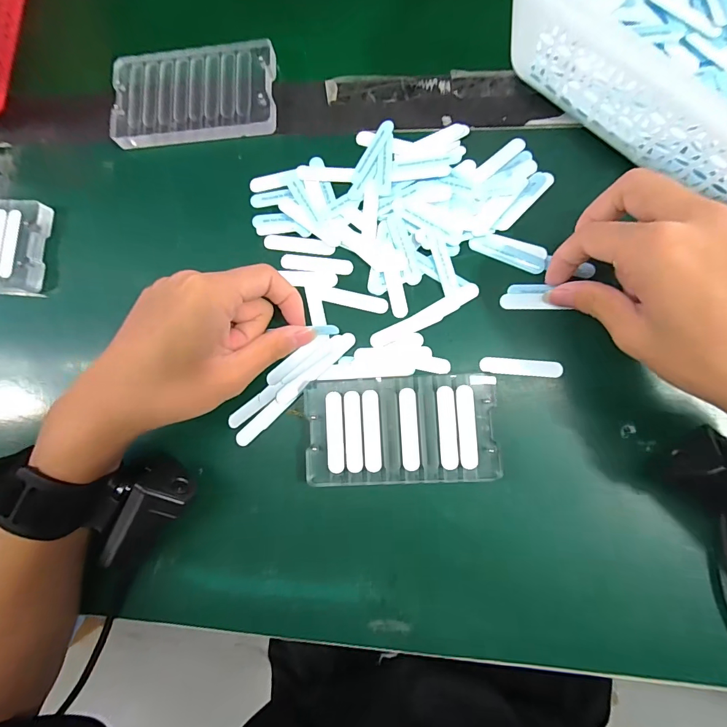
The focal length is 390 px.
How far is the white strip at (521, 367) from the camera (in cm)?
25.3
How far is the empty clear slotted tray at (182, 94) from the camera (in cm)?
28.9
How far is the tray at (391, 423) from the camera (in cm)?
25.2
